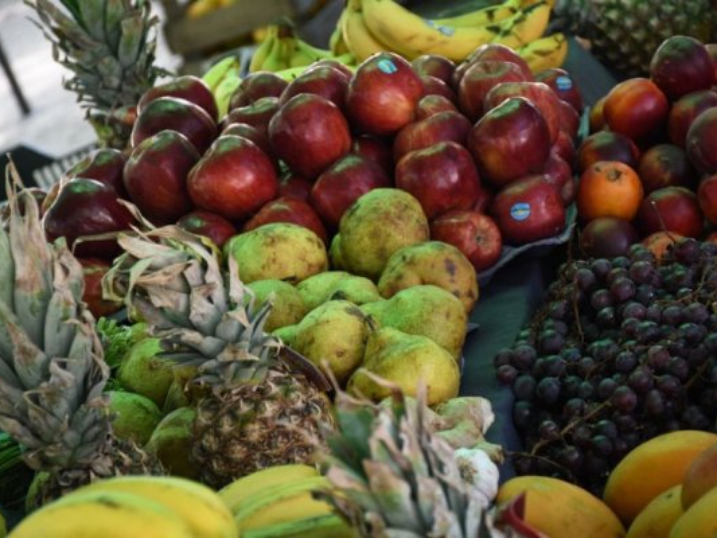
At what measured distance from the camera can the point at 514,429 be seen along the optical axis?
1853 millimetres

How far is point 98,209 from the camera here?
2.43 m

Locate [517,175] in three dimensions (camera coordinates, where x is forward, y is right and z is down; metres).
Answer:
(2.47, 0.46, -0.27)

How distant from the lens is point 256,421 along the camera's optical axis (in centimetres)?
146

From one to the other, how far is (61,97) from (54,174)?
5.17 meters

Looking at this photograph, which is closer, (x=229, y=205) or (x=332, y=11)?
(x=229, y=205)

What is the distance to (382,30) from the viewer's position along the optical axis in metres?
3.66

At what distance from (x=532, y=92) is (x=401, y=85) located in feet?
1.32

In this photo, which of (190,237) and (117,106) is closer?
(190,237)

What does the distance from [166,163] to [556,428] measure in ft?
4.61

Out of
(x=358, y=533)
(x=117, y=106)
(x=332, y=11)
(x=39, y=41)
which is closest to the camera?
(x=358, y=533)

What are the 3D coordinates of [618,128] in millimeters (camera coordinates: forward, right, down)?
(2757, 848, -459)

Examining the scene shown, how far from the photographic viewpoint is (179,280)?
54.2 inches

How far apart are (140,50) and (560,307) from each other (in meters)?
2.27

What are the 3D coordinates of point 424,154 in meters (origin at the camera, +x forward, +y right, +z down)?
(2.39, 0.19, -0.32)

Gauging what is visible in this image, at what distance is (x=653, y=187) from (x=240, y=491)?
1.84 m

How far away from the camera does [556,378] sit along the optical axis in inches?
71.1

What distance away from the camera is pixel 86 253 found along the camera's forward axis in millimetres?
2491

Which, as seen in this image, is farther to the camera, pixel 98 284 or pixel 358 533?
pixel 98 284

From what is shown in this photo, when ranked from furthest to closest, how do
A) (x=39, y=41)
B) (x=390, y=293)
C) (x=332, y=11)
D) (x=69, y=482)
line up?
(x=39, y=41), (x=332, y=11), (x=390, y=293), (x=69, y=482)

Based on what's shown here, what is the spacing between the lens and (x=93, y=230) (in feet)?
7.95

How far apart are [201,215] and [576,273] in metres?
1.06

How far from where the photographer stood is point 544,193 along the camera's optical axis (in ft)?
7.90
